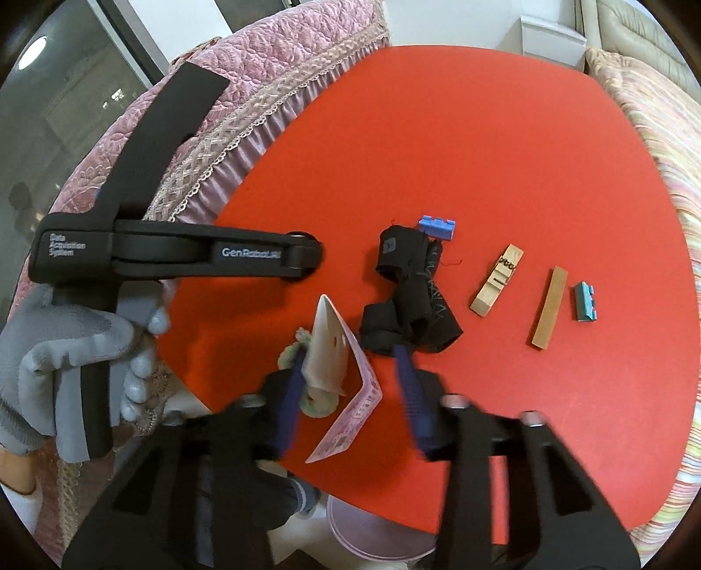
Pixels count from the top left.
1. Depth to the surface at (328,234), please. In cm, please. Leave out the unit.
21.8
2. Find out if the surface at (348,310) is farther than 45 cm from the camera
no
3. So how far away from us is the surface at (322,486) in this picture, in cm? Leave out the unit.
13.3
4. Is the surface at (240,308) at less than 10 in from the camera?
yes
